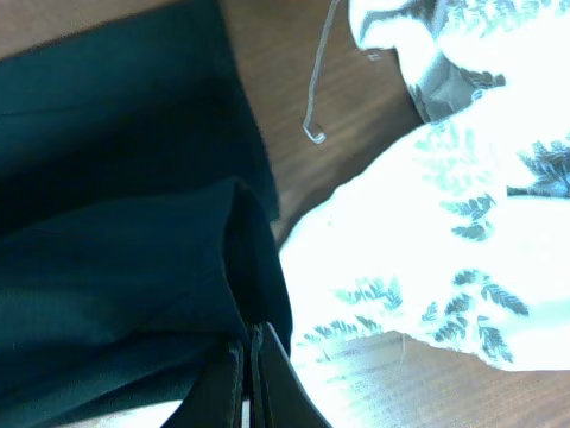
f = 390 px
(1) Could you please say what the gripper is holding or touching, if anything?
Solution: Apparently the dark cloth
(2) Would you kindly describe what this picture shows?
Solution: A gripper reaches towards dark teal cloth on a brown wood-look surface, with a crumpled white cloth bearing a leaf print lying to the right.
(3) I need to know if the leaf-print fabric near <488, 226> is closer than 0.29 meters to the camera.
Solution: Yes.
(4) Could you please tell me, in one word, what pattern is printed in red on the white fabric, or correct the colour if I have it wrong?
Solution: Blue
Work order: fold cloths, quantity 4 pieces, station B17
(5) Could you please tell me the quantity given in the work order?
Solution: 4 pieces
